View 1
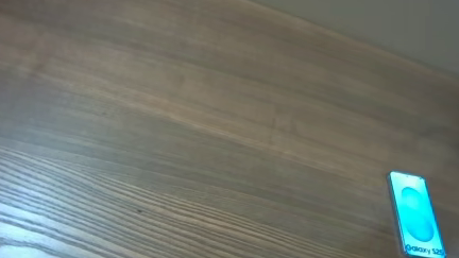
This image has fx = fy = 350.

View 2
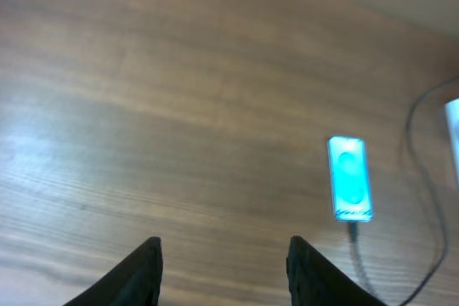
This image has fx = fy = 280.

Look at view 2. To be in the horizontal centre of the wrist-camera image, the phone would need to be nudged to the left.
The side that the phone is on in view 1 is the right.
